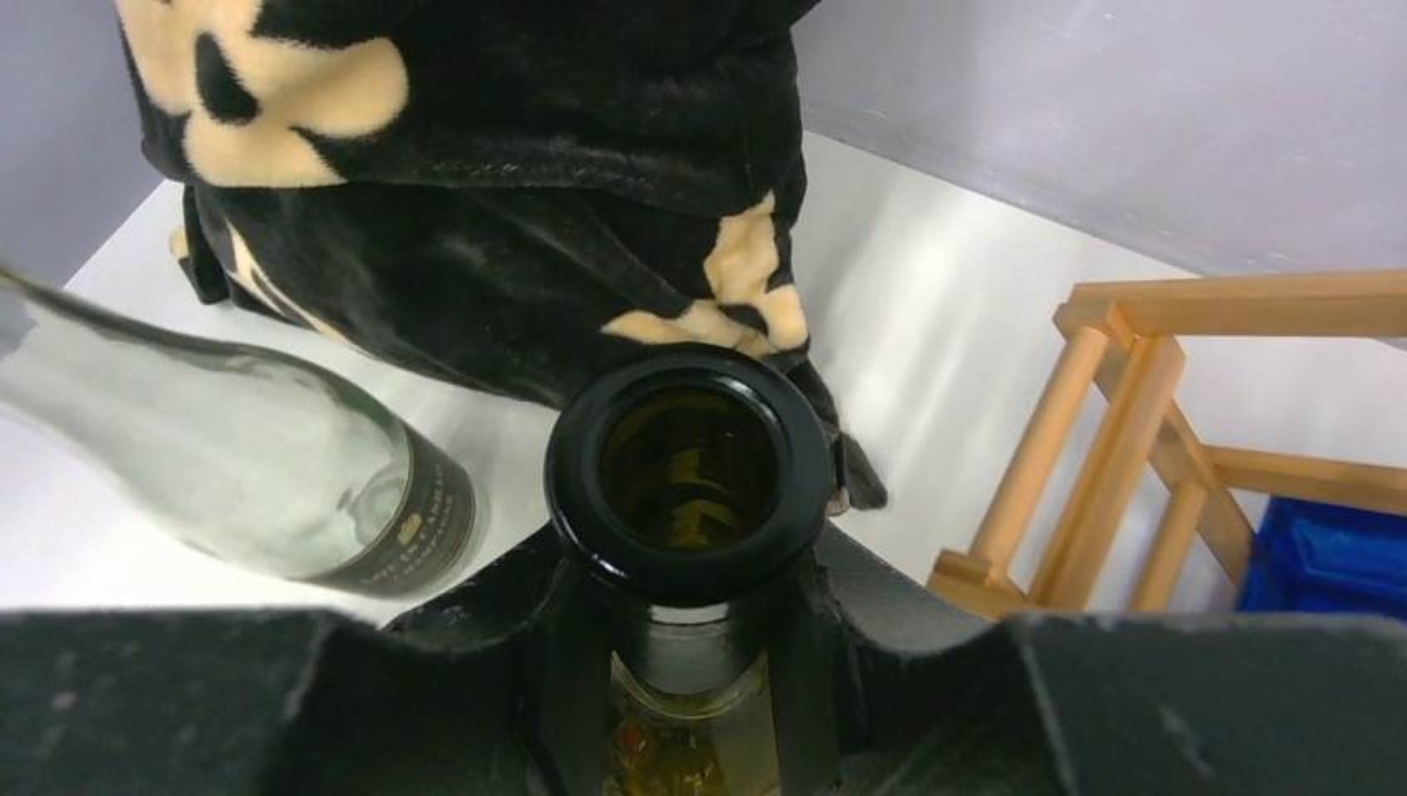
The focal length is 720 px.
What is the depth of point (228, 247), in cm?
36.5
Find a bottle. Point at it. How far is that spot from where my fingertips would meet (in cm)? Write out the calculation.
Where the fingertips would meet: pixel (692, 481), depth ≈ 15.0 cm
Bottle: pixel (286, 476), depth ≈ 23.9 cm
Ahead = object depth - fingertip depth = 23.9 - 15.0 = 8.9 cm
Right of the fingertips ≈ -13.7 cm
Down from the fingertips ≈ 0.9 cm
Distance = √(ahead² + right² + down²) = √(8.9² + (-13.7)² + 0.9²) = 16.4 cm
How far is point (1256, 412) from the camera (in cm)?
39.7
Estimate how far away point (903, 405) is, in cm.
41.2
